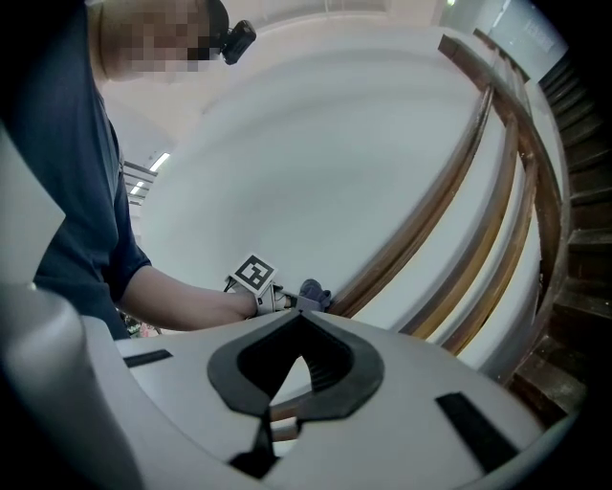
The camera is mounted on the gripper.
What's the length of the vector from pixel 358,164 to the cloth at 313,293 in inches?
14.5 inches
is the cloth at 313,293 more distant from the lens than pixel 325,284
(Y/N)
N
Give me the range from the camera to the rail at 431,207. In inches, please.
9.9 inches
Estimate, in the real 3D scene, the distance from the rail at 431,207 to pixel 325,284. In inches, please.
12.7 inches
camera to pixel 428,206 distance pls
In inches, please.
10.0 inches
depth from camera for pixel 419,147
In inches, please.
13.2 inches
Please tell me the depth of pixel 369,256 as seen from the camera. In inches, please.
14.5 inches
